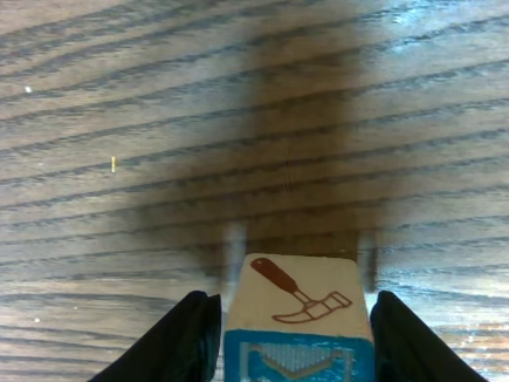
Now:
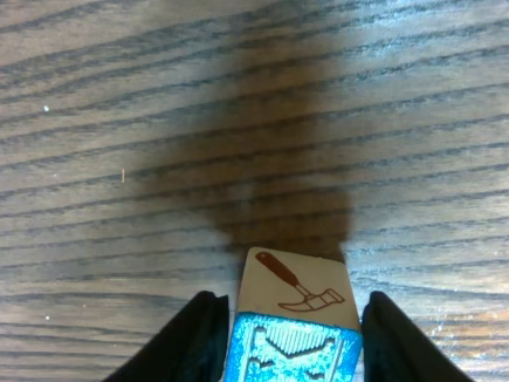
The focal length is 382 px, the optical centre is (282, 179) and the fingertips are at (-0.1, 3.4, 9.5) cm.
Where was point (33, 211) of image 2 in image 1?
[18, 204]
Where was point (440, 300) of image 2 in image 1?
[471, 307]
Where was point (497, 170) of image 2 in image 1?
out of view
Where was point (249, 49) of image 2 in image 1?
[252, 17]
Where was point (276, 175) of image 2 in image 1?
[283, 162]
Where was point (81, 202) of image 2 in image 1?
[68, 193]
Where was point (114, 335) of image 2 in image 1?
[107, 340]
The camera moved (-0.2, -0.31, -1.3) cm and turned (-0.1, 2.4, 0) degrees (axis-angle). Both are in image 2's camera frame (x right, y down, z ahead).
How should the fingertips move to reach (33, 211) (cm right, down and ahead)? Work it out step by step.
Same point in image 1: (18, 204)
Lens distortion: small
Without the rotation = (18, 204) rotated by (0.1, -2.4, 0) degrees = (-6, 204)
Parallax in x = -6 − 33 = -39 px
Pixels from centre = -6 − 282 = -288 px
Depth = (focal length × move right − pixels from centre × move ahead) ÷ parallax = (382 × (-0.2) − (-288) × (-1.3)) ÷ (-39) = (-76.4 − 374.4) ÷ (-39) = -450.8 ÷ (-39) = 11.6 cm
Right of the camera = (x − centre x) × depth ÷ focal length = (33 − 282) × 11.6 ÷ 382 = -7.6 cm
Down from the camera = (y − centre y) × depth ÷ focal length = (211 − 179) × 11.6 ÷ 382 = 1.0 cm
Offset = (right, down, depth) − fingertips = (-7.6, 1.0, 11.6) − (-0.1, 3.4, 9.5) = (-7.5, -2.4, 2.1) cm
Between the fingers? no
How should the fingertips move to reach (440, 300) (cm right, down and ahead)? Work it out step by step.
Same point in image 1: (471, 307)
Lens distortion: small, but there's too little parallax to triangulate reliably
Depth by eye ≈ 11.9 cm
Right of the camera = (x − centre x) × depth ÷ focal length = (440 − 282) × 11.9 ÷ 382 = 4.9 cm
Down from the camera = (y − centre y) × depth ÷ focal length = (300 − 179) × 11.9 ÷ 382 = 3.8 cm
Offset = (right, down, depth) − fingertips = (4.9, 3.8, 11.9) − (-0.1, 3.4, 9.5) = (5.0, 0.4, 2.4) cm
Between the fingers? no
